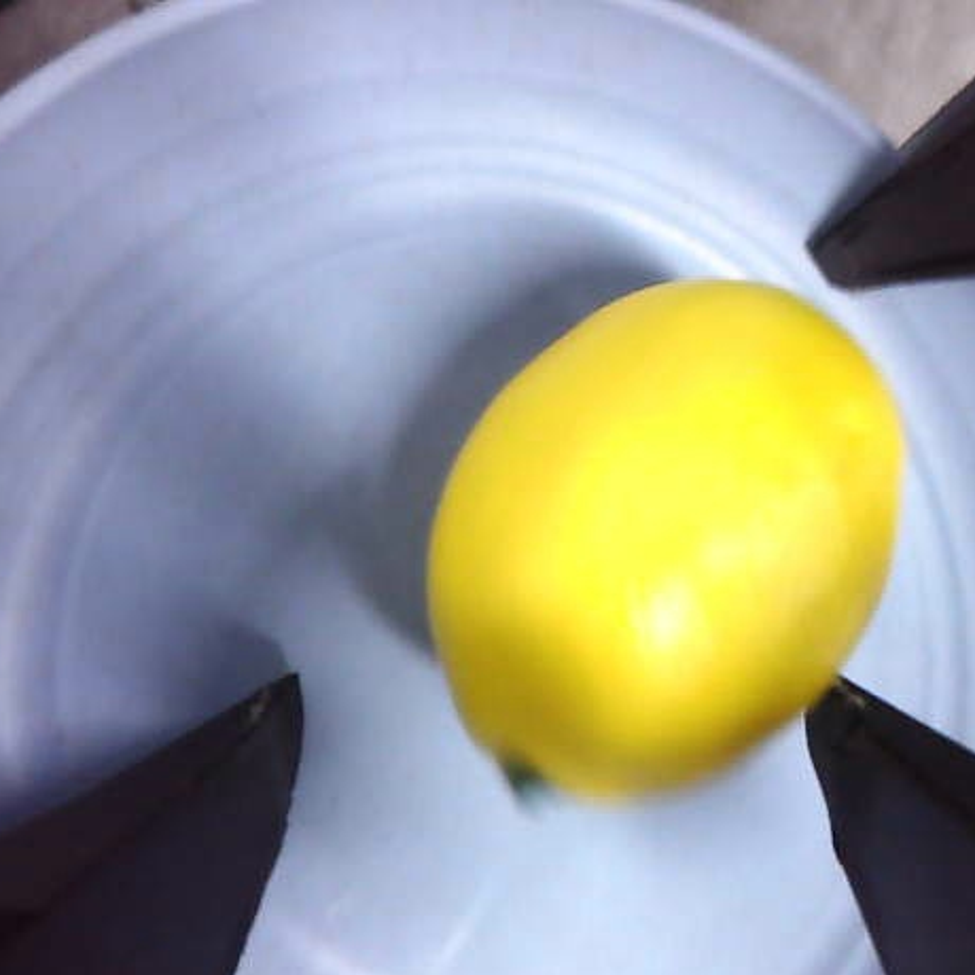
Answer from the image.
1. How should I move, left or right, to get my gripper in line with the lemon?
Right.
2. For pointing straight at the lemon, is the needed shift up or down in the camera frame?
Up.
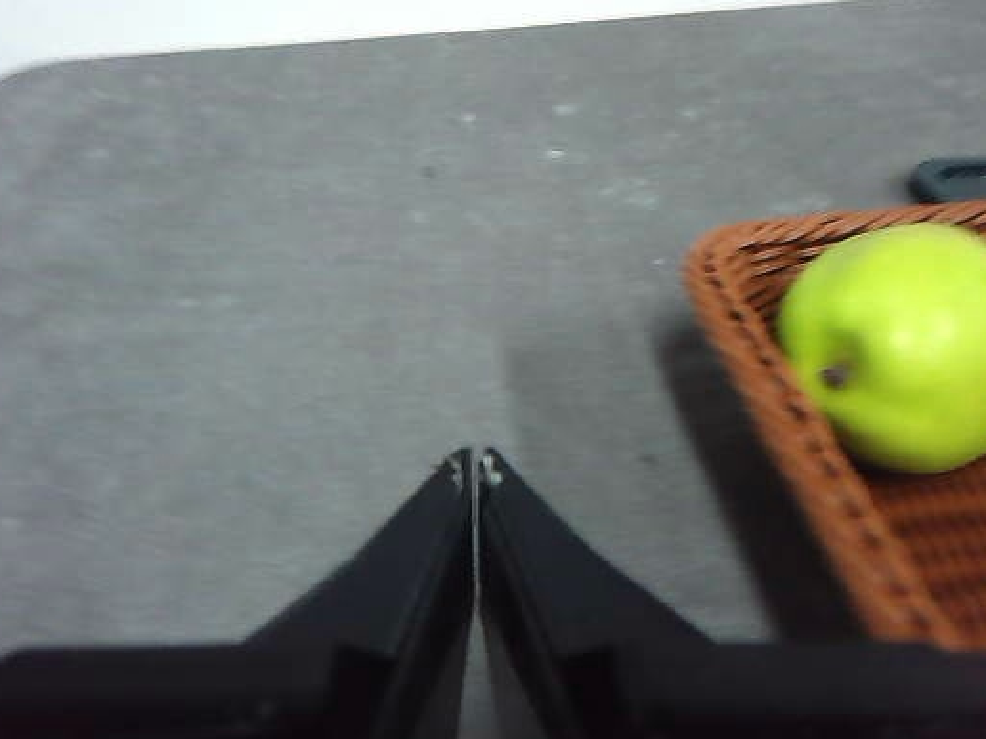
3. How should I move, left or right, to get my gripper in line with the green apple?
Right.
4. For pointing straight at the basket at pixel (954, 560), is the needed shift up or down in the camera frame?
Down.
